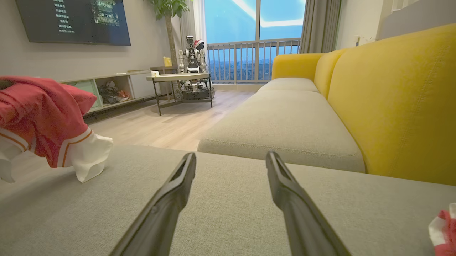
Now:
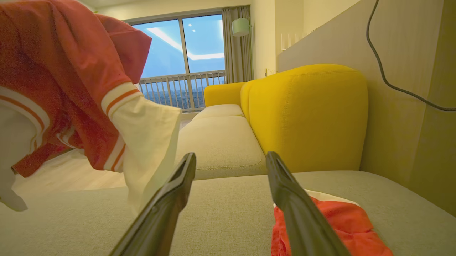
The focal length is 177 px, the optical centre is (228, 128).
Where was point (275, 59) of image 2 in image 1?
[379, 23]
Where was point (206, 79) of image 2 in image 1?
[277, 48]
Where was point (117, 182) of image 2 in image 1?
[179, 143]
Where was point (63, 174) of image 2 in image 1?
[138, 126]
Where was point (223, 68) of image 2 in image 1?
[298, 36]
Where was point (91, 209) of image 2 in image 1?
[157, 170]
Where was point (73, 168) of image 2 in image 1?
[146, 122]
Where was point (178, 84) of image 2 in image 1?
[245, 53]
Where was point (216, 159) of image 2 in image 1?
[293, 139]
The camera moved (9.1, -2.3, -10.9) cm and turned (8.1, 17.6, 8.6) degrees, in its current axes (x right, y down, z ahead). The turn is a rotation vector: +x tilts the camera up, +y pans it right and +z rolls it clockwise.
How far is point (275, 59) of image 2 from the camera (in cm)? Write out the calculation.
Match in image 1: (379, 23)
Lens distortion: too large to triangulate
Depth by eye ≈ 167.2 cm
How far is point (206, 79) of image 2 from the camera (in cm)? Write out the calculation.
Match in image 1: (277, 48)
Lens distortion: small
Corrected for the turn = (277, 48) rotated by (-8.1, -17.6, -8.6) degrees = (211, 76)
Disparity in x = 211 - 206 = 5 px, too small to triangulate
Depth by eye ≈ 353.1 cm
